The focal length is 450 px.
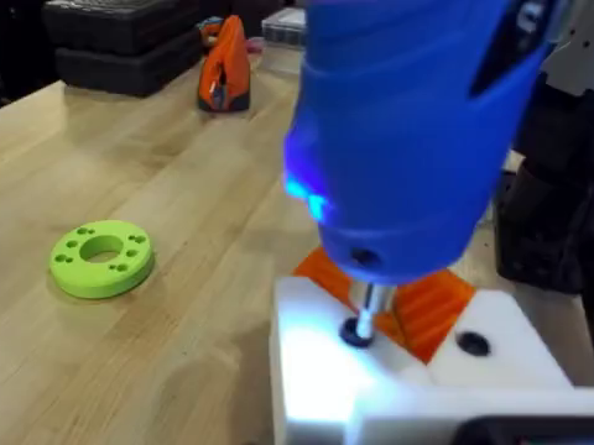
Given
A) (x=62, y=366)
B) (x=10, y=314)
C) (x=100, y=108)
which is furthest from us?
(x=100, y=108)

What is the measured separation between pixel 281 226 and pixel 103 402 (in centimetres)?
24.0

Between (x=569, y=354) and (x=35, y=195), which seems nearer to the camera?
(x=569, y=354)

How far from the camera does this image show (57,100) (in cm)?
68.2

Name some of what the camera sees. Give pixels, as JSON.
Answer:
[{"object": "dark screw", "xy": [359, 330]}, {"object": "lime-green ring", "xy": [102, 257]}, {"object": "screwdriver", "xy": [406, 124]}, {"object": "white holder", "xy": [321, 359]}]

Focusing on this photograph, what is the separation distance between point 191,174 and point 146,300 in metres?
0.207

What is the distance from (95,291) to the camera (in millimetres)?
357

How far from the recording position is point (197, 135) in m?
0.621

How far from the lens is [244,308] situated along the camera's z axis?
1.229 feet

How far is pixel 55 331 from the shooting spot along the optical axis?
337 mm

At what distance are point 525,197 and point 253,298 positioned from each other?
0.285 metres

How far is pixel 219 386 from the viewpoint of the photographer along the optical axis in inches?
12.40

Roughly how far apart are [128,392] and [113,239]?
15.4 cm

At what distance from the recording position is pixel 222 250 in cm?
43.1

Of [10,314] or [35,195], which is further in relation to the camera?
[35,195]

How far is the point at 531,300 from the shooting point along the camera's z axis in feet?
1.368

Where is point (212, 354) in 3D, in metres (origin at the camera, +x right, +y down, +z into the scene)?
(-0.064, 0.100, 0.335)

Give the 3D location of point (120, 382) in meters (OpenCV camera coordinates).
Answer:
(-0.125, 0.114, 0.308)
